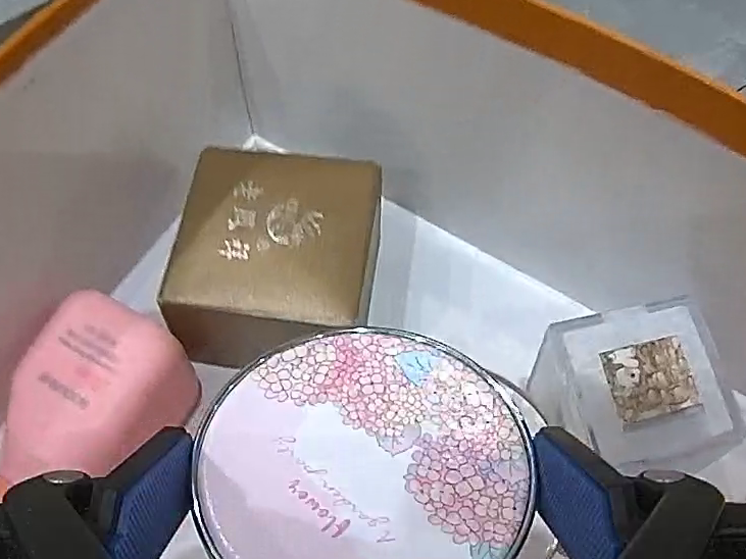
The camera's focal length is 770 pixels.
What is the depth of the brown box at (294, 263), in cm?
21.8
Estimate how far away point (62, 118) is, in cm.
20.1
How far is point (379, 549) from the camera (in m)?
0.125
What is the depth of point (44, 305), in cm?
22.8
